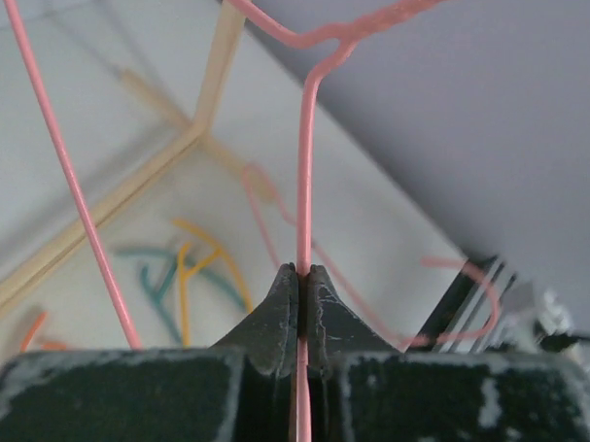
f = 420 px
The depth at the spot at (303, 75) is 75.4 centimetres.
The range from the camera to the spot at (478, 279) is 70.3 centimetres.
The spot at (94, 203) lies at roughly 52.0 centimetres from the camera.
The nearer to the camera, of the spot at (366, 193) and the spot at (223, 18), is the spot at (223, 18).
Going straight from the spot at (303, 75) to the spot at (366, 193) covers 25.2 centimetres.
From the lens, the spot at (394, 238) is about 66.5 centimetres away.
The depth at the spot at (210, 155) is 60.4 centimetres.
